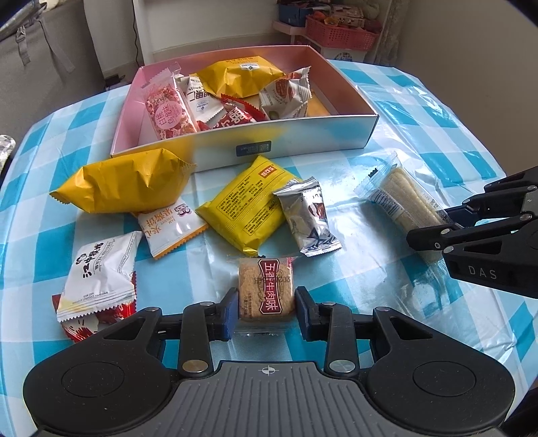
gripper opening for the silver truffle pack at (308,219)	3.0 cm.
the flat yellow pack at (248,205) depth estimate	19.0 cm.
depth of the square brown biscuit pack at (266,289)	14.3 cm.
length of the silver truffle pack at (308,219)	5.6 cm.
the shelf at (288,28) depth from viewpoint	89.0 cm.
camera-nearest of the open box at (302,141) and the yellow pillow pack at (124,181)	The yellow pillow pack.
